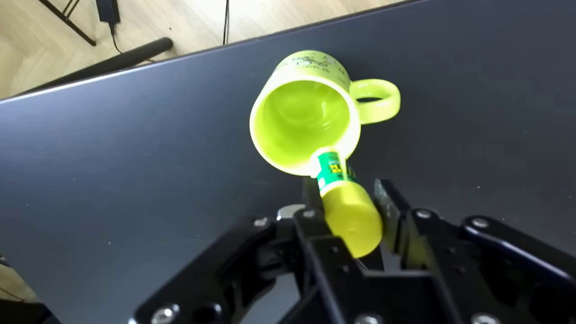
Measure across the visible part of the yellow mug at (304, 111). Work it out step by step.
Actual size: about 8.4 cm
Opposite edges: (260, 92), (359, 136)
Size in the image = sqrt((359 - 260)^2 + (136 - 92)^2) = 108 px
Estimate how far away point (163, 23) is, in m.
1.057
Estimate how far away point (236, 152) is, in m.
0.390
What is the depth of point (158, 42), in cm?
101.4
